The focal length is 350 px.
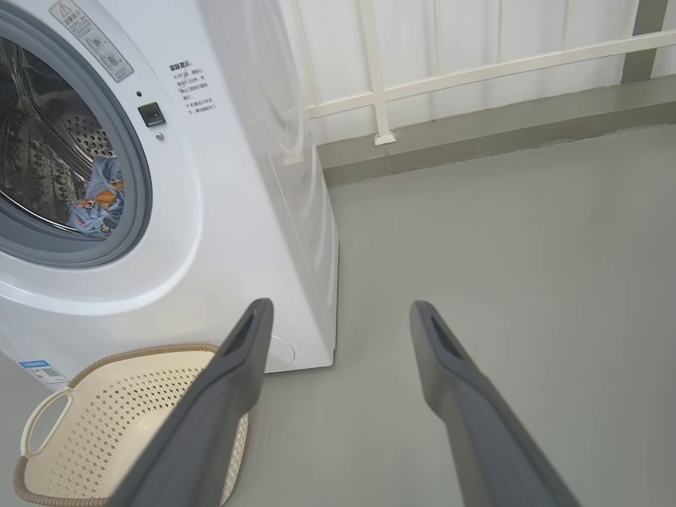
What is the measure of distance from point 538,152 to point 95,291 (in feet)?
3.561

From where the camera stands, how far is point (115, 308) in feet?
1.646

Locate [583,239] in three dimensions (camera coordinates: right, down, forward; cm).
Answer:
(46.5, -2.6, 66.0)

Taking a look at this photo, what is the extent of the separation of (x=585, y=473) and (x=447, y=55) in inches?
40.39

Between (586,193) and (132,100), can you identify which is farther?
(586,193)

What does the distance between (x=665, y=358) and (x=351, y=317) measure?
1.490ft

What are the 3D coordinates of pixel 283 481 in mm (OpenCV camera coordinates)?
(-72, 301, 452)

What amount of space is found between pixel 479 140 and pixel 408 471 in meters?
0.883

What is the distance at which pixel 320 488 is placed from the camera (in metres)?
0.434

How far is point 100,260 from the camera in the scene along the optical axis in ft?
1.508

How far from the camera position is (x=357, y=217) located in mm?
935

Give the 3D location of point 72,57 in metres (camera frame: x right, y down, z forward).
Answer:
(-0.255, -0.189, 0.316)

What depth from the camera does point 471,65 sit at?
1016 millimetres

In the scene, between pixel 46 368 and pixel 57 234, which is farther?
pixel 46 368

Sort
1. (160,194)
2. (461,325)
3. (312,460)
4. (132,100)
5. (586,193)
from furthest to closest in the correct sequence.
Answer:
1. (586,193)
2. (461,325)
3. (312,460)
4. (160,194)
5. (132,100)

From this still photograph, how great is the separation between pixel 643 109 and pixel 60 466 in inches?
57.96

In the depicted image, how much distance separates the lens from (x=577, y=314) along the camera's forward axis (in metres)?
0.538

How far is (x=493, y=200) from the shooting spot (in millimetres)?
841

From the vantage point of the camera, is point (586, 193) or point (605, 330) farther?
point (586, 193)

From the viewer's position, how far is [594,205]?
732mm

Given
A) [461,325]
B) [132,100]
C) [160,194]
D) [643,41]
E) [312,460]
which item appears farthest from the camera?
[643,41]

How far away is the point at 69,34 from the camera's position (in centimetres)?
30.3

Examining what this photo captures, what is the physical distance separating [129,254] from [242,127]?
0.837 feet
